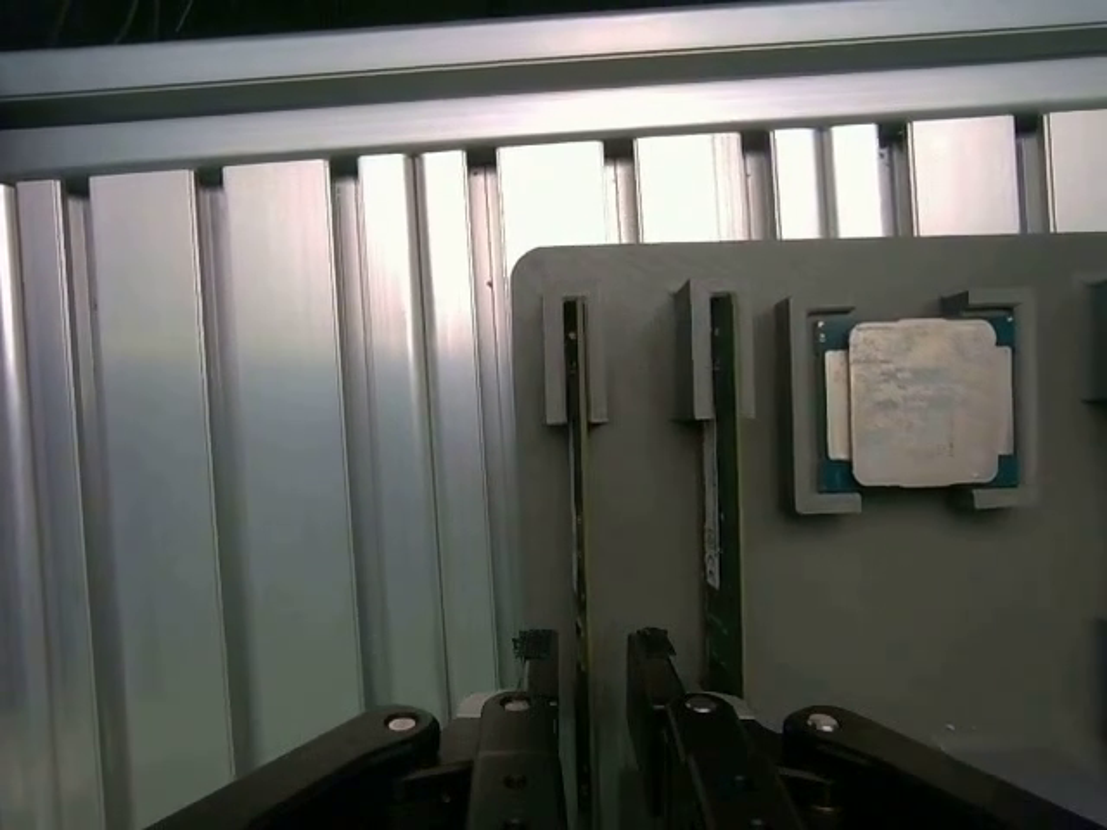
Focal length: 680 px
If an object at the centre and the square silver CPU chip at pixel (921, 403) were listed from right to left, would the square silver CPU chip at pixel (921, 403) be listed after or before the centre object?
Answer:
before
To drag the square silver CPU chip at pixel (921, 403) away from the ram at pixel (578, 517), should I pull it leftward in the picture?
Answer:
no
